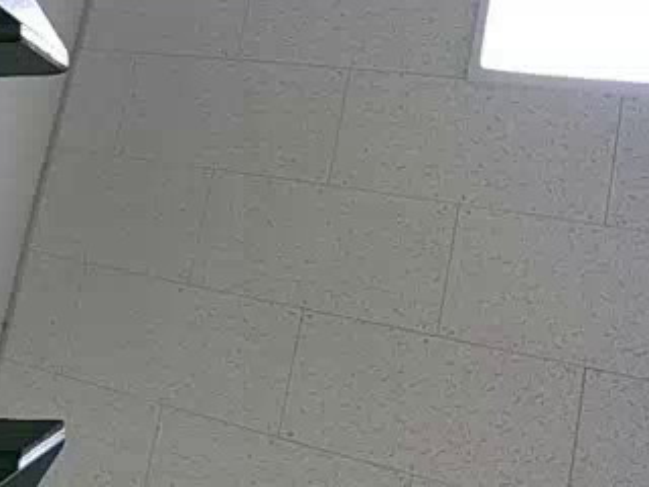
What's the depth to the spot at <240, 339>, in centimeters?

101.3 cm.

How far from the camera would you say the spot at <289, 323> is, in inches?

39.6 in.

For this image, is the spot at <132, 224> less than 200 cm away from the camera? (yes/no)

Yes.

